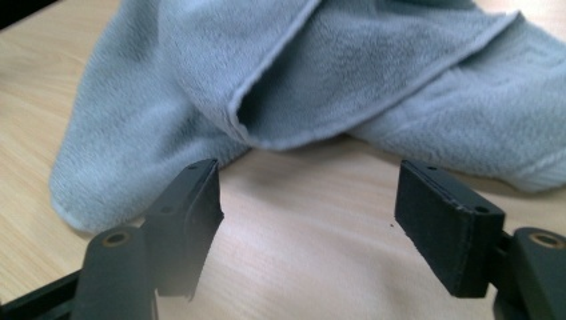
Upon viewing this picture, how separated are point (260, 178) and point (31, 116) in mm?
255

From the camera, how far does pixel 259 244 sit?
0.15m

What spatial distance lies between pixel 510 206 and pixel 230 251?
5.46 inches

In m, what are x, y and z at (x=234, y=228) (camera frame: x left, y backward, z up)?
(0.026, -0.156, -0.037)

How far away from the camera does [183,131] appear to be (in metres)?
0.20

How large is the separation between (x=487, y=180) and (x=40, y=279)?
24.8 cm

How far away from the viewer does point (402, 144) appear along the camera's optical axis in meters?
0.16

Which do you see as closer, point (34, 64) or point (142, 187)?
point (142, 187)

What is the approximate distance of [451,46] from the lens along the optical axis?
0.16 meters

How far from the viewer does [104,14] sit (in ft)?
1.35

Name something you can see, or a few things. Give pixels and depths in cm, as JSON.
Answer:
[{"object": "towel", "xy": [321, 86], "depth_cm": 16.1}]

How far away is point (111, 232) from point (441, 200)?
0.265 feet

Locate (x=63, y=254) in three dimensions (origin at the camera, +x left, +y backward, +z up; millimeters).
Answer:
(128, -168, -55)

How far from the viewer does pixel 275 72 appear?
0.525 feet

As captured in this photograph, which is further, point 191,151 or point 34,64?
point 34,64

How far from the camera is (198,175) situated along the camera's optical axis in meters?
0.09

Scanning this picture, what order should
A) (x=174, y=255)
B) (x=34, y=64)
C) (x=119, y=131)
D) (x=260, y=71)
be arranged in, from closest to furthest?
(x=174, y=255) < (x=260, y=71) < (x=119, y=131) < (x=34, y=64)

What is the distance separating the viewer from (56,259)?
167 mm
